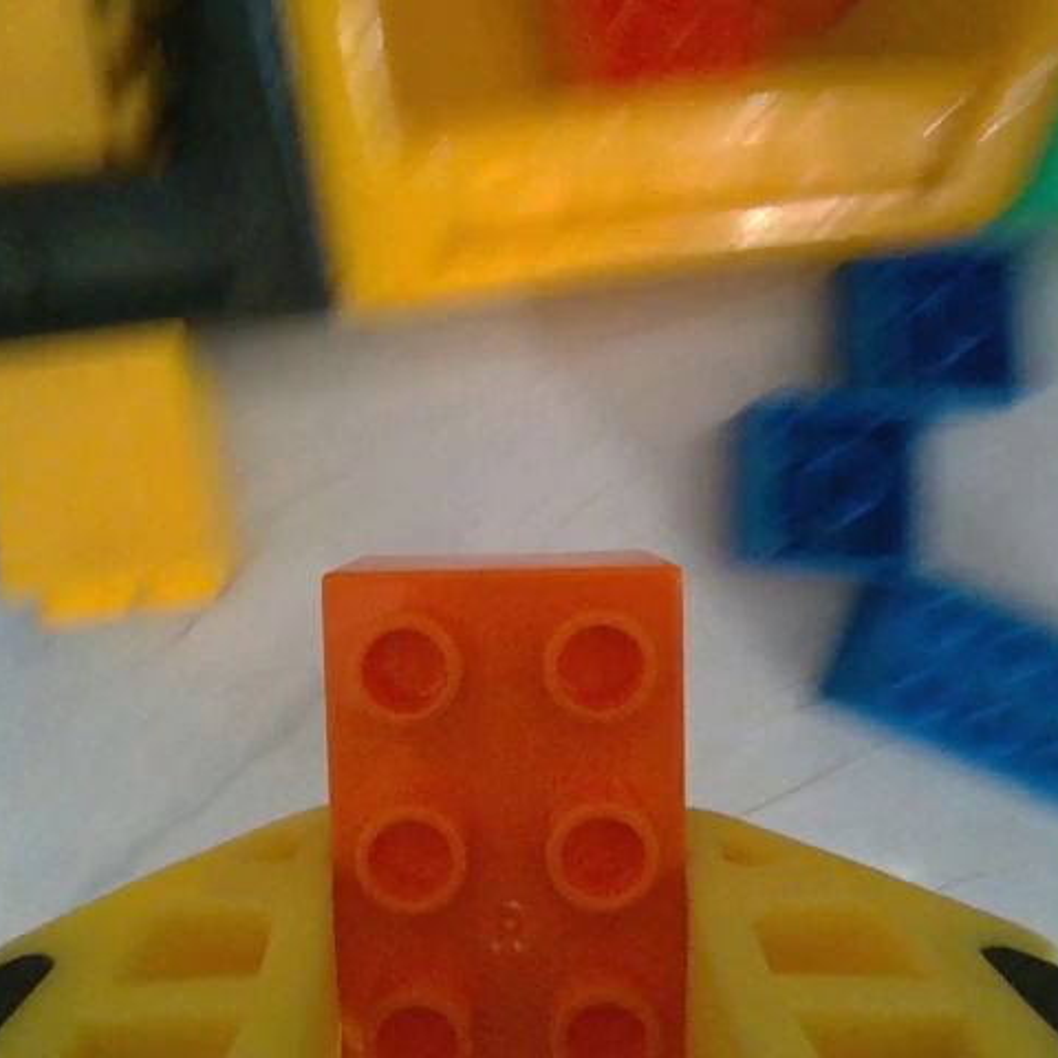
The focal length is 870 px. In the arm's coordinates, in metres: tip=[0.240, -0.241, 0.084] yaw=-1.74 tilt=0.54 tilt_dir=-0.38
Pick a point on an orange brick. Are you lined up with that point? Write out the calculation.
Orange brick: pixel (508, 706)
Spot straight below the gripper: (512, 859)
Offset right in the image ≈ -0.003 m
Offset up in the image ≈ 0.019 m
Image right, in the arm's axes = (cos(yaw), sin(yaw)) = (cos(-1.74), sin(-1.74)) = (-0.168, -0.986)
Image up, in the arm's axes = (-sin(yaw), cos(yaw)) = (0.986, -0.168)
Move = offset right · image right + offset up · image up = -0.003 · (-0.168, -0.986) + 0.019 · (0.986, -0.168) = (0.019, 0.000) m
Goal = tip + move = (0.240, -0.241) + (0.019, 0.000) = (0.259, -0.241) m
Distance to move = √(0.019² + 0.000²) = 0.019 m
Lined up (within 0.02 m)? 0.019 < 0.02, so yes
